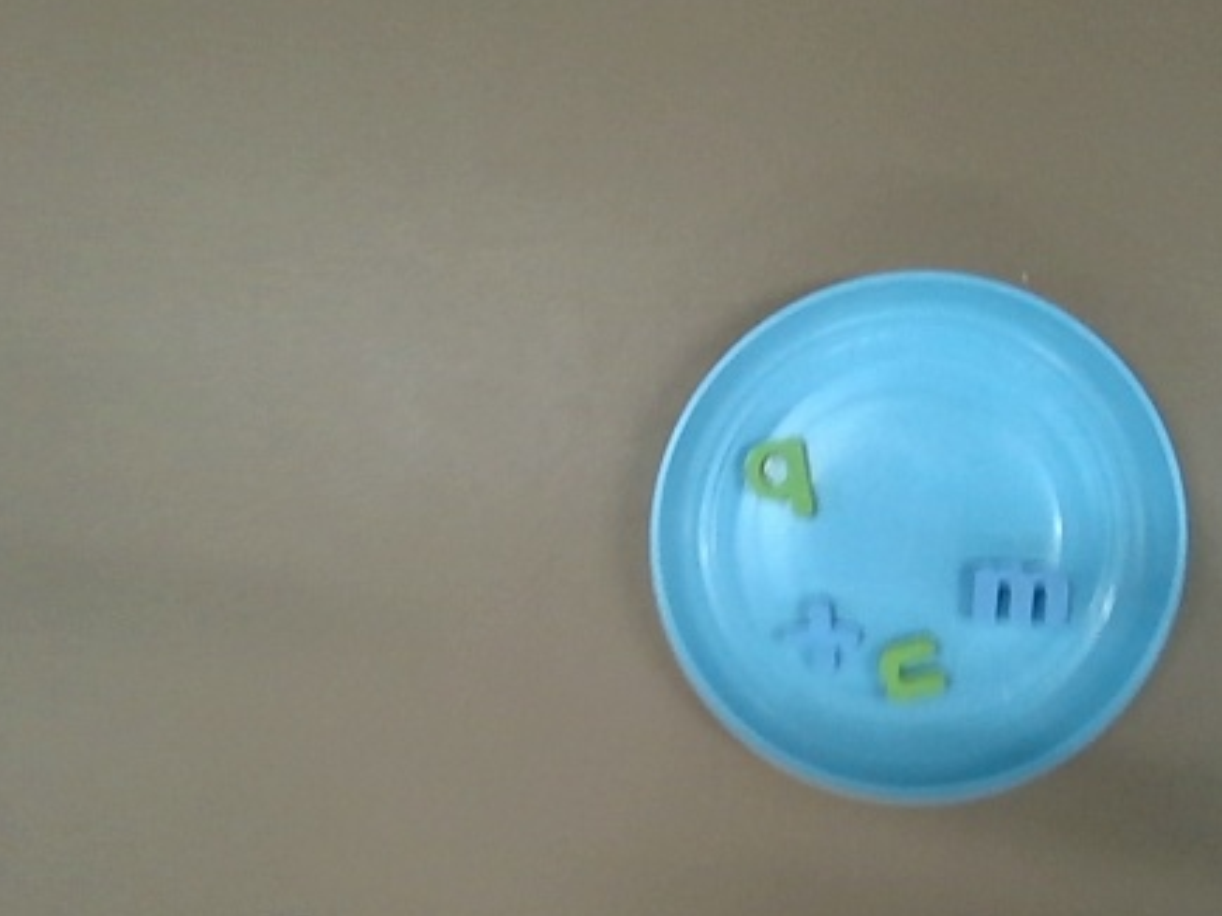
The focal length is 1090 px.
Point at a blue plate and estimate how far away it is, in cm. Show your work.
Location: (925, 526)
Edges: (653, 538), (1186, 538)
Size in pixels = 1186 - 653 = 533 px
Real size ~ 19.9 cm
Distance = focal length * real size / size in pixels = 1090 * 19.9 / 533 = 40.7 cm
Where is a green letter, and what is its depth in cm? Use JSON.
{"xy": [782, 462], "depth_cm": 43.3}
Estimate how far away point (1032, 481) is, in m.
0.424
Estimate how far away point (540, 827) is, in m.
0.465
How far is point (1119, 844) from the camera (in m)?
0.441
